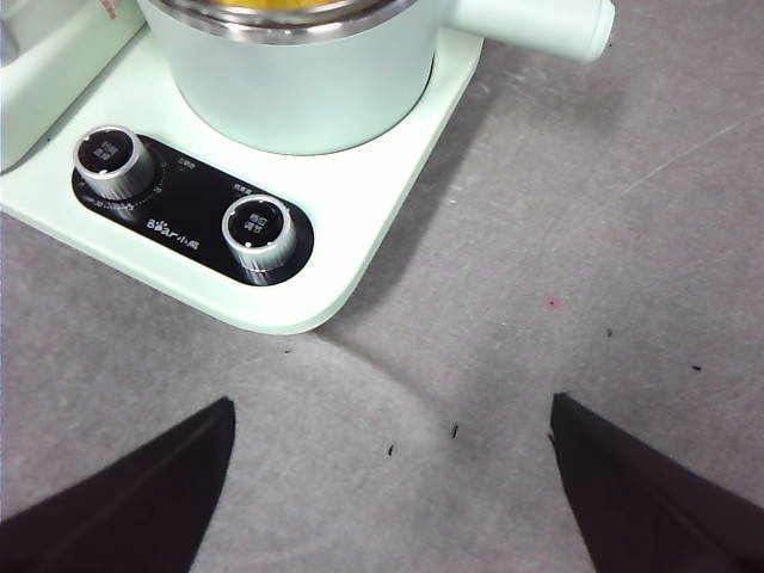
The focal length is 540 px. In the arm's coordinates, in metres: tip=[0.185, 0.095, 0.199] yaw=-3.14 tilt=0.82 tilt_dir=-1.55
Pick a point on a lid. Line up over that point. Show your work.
Lid: pixel (242, 20)
Spot straight below the gripper: (396, 490)
Error right in the picture ≈ -0.063 m
Error up in the picture ≈ 0.162 m
Picture right, in the arm's axes = (cos(yaw), sin(yaw)) = (cos(-3.14), sin(-3.14)) = (-1.000, -0.002)
Picture up, in the arm's axes = (-sin(yaw), cos(yaw)) = (0.002, -1.000)
Move = error right × picture right + error up × picture up = -0.063 × (-1.000, -0.002) + 0.162 × (0.002, -1.000) = (0.063, -0.162) m
New position = tip + move = (0.185, 0.095) + (0.063, -0.162) = (0.248, -0.067) m
Distance to move = √(0.063² + (-0.162)²) = 0.174 m
Already lined up (within 0.02 m)? 0.174 ≥ 0.02, so no
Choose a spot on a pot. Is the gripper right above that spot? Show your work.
Pot: pixel (290, 76)
Spot straight below the gripper: (396, 490)
Error right in the picture ≈ -0.049 m
Error up in the picture ≈ 0.162 m
Picture right, in the arm's axes = (cos(yaw), sin(yaw)) = (cos(-3.14), sin(-3.14)) = (-1.000, -0.002)
Picture up, in the arm's axes = (-sin(yaw), cos(yaw)) = (0.002, -1.000)
Move = error right × picture right + error up × picture up = -0.049 × (-1.000, -0.002) + 0.162 × (0.002, -1.000) = (0.049, -0.162) m
New position = tip + move = (0.185, 0.095) + (0.049, -0.162) = (0.234, -0.067) m
Distance to move = √(0.049² + (-0.162)²) = 0.169 m
Lined up (within 0.02 m)? 0.169 ≥ 0.02, so no
